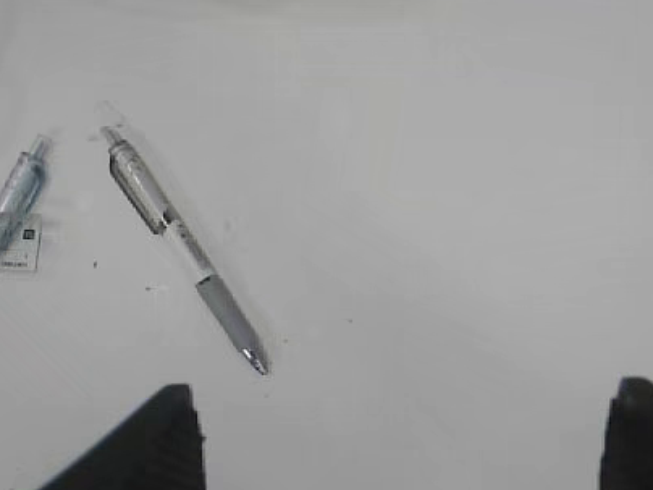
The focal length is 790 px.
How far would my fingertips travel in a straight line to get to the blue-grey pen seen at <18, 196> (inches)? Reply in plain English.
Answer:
Roughly 13.7 inches.
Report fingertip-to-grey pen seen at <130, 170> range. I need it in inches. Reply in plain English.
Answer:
About 12.5 inches from the grey pen seen at <130, 170>.
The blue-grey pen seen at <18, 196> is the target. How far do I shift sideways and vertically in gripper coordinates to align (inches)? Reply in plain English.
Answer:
To line the gripper up with the blue-grey pen seen at <18, 196> in its own frame, it should move 7.4 inches left and 3.0 inches down.
